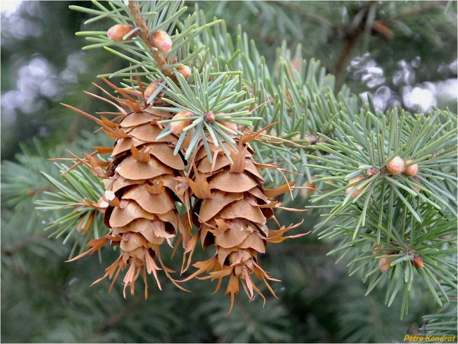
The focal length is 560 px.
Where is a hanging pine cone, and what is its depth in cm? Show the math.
Pixel: (137, 188)
Opposite edges: (133, 90), (146, 296)
Size in pixels = √((146 − 133)² + (296 − 90)²) = 206 px
True size ≈ 6.9 cm
Depth = focal length × true size ÷ size in pixels = 560 × 6.9 ÷ 206 = 18.8 cm
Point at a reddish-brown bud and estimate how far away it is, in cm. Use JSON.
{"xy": [120, 31], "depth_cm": 18.0}
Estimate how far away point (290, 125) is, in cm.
24.8
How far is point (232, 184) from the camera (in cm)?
18.6
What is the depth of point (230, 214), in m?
0.185
